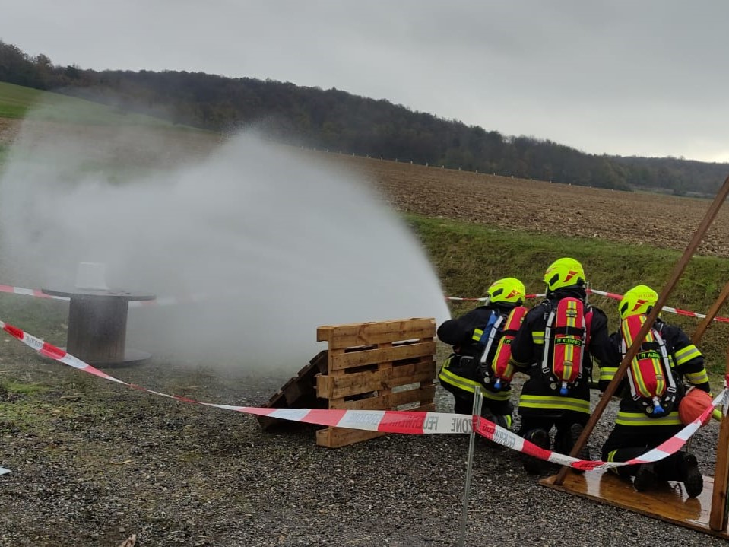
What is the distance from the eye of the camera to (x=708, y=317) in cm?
656

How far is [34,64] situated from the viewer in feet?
111

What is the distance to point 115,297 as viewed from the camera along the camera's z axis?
9.23 m

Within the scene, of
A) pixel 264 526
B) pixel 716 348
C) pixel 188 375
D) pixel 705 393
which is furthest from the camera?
pixel 716 348

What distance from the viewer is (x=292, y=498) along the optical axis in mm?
5309

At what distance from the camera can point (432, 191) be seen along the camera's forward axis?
110 feet

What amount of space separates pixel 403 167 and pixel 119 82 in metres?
29.4

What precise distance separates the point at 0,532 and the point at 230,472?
71.8 inches

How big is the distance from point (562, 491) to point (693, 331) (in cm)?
943

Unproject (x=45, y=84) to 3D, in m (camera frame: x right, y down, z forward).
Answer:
(-14.35, -8.53, 32.34)

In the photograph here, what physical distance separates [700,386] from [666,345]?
0.46 metres

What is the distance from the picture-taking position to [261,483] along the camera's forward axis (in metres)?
5.59

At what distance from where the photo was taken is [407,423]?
533cm

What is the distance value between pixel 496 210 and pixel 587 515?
2309 centimetres

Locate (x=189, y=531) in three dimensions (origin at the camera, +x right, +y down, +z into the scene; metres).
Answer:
(-1.12, 1.65, 4.61)

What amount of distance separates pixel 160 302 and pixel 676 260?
12.3 metres

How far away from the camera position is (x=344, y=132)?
50188 millimetres

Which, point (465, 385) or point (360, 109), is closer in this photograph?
point (465, 385)

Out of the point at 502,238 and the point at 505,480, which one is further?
the point at 502,238

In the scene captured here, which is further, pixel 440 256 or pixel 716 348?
pixel 440 256

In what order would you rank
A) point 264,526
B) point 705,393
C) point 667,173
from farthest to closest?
1. point 667,173
2. point 705,393
3. point 264,526

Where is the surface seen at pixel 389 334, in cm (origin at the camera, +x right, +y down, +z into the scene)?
(25, 61, 716)

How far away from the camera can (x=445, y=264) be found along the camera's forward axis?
61.1ft
